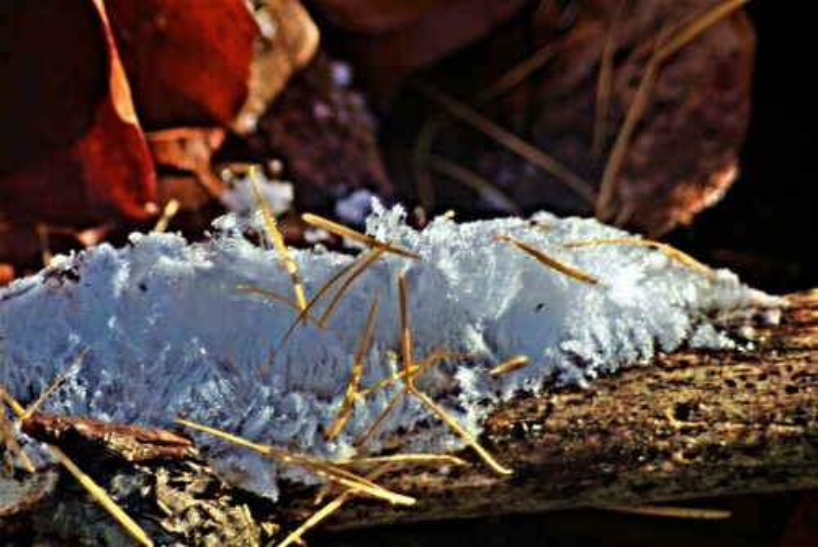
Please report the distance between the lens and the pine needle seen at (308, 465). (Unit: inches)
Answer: Around 5.5 in.
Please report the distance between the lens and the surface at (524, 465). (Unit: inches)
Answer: Around 5.8 in.
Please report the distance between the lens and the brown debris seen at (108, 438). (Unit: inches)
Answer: Around 5.3 in.
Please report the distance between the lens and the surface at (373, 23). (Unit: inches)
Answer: Around 8.2 in.
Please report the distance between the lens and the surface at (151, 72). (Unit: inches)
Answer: Around 7.5 in.
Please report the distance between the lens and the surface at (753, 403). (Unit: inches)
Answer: Around 5.8 in.
